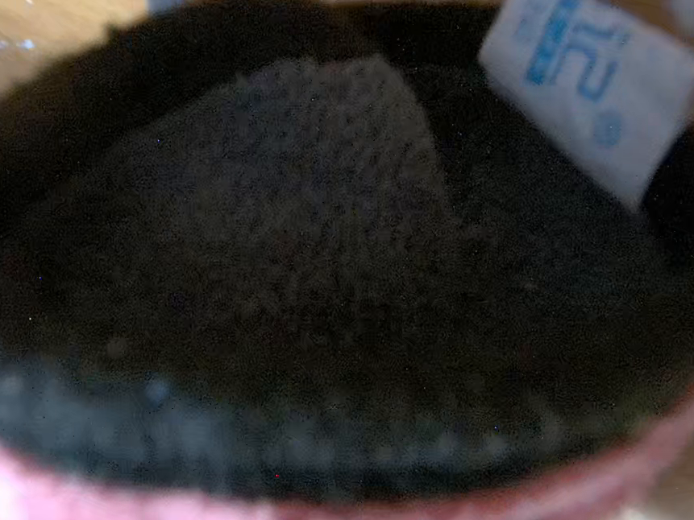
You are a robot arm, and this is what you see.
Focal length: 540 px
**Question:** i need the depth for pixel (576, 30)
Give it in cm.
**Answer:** 7.4

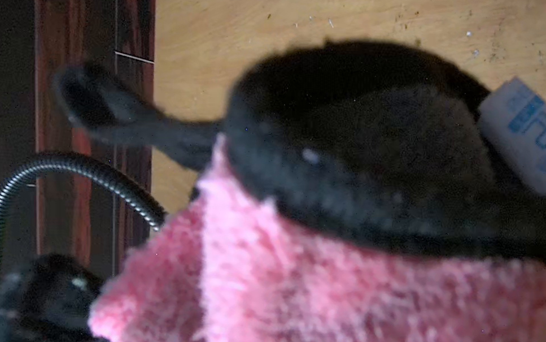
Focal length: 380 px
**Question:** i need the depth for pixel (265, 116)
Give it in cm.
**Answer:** 5.5

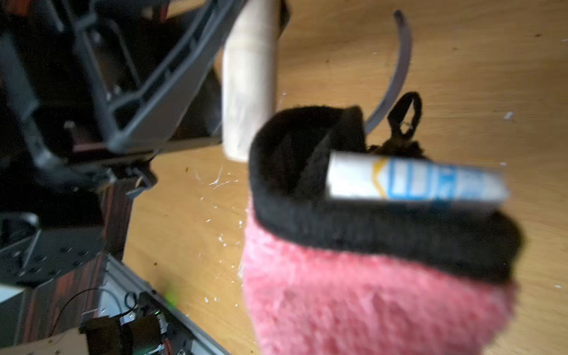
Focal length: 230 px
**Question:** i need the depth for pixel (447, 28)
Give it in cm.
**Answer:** 25.1

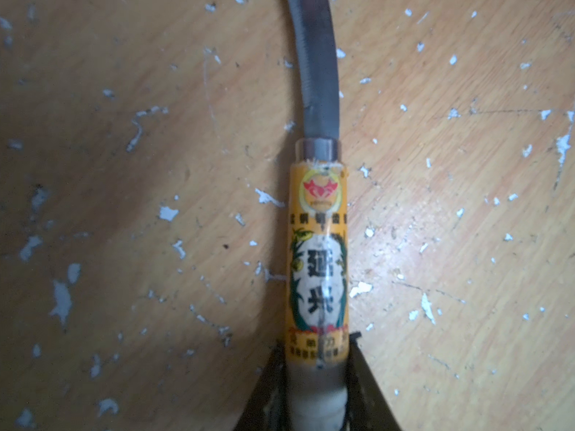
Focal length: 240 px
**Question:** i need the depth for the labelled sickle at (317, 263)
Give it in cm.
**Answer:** 7.9

